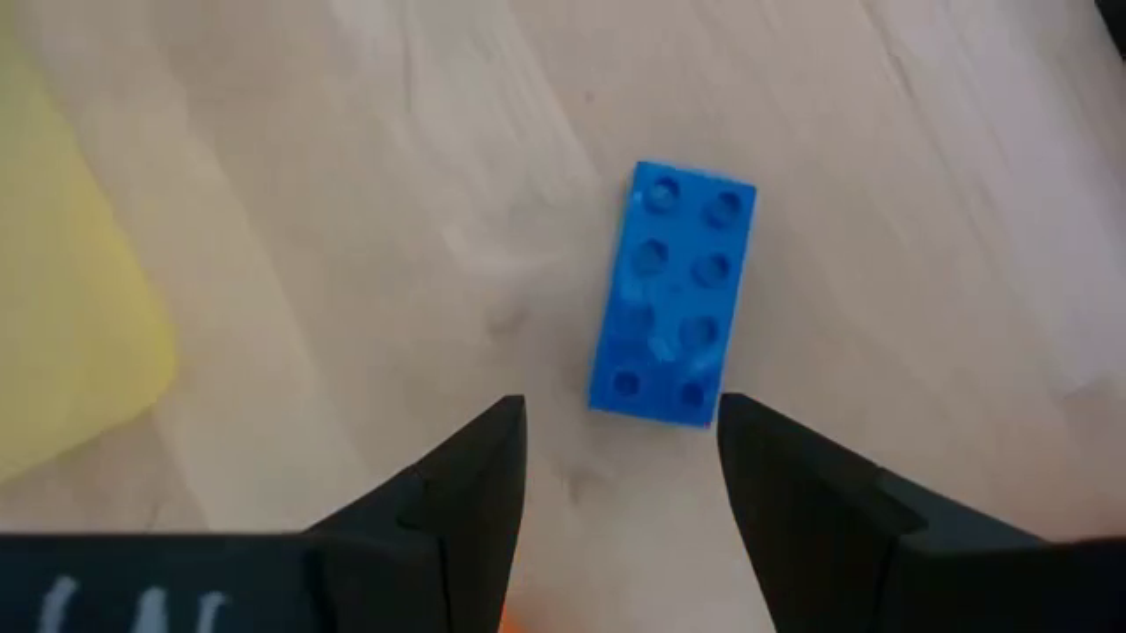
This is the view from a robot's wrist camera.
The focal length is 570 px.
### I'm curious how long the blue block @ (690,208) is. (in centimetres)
6.1

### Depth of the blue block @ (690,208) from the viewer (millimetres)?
140

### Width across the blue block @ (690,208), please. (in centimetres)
3.1

